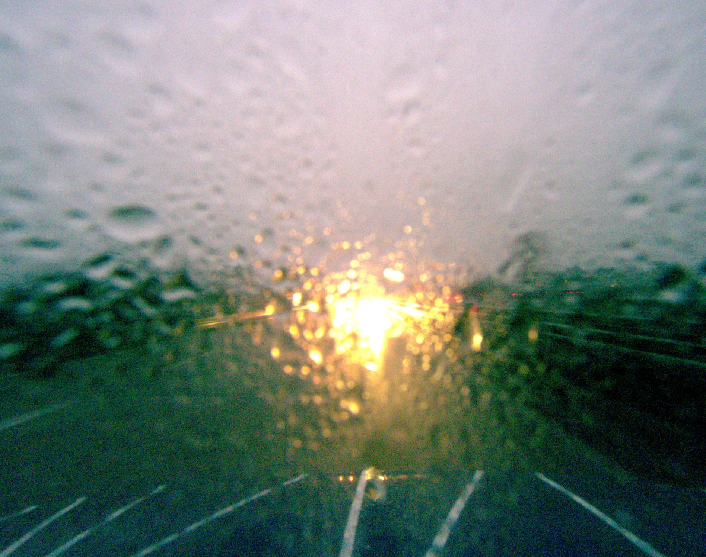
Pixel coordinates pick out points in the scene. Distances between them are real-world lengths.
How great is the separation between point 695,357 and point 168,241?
1072 inches

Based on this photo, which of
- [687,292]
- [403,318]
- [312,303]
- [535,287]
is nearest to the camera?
[535,287]

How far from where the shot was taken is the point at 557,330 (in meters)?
7.47

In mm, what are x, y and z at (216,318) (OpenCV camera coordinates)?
(-7768, 2351, 19734)

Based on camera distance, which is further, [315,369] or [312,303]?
[312,303]

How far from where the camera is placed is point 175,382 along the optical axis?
711cm

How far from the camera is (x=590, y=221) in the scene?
23.0 ft

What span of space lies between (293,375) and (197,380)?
202 cm

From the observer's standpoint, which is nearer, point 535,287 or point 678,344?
point 678,344

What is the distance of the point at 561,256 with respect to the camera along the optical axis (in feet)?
24.4

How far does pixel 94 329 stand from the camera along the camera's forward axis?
1517 cm

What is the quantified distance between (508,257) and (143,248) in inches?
1012

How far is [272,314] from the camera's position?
30.4 m

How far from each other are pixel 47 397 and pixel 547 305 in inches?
412

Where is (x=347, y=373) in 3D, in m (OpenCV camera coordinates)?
(-0.11, 2.07, 7.17)

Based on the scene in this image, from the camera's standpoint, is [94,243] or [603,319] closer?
[603,319]

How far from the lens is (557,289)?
745 centimetres

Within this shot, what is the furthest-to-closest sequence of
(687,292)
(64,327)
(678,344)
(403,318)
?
1. (687,292)
2. (403,318)
3. (64,327)
4. (678,344)

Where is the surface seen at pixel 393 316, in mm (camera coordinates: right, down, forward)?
(3246, 3094, 26410)

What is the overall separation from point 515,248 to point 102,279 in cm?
2489

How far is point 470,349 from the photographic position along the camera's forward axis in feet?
30.5

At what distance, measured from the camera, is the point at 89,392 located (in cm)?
656

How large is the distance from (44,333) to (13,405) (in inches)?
350
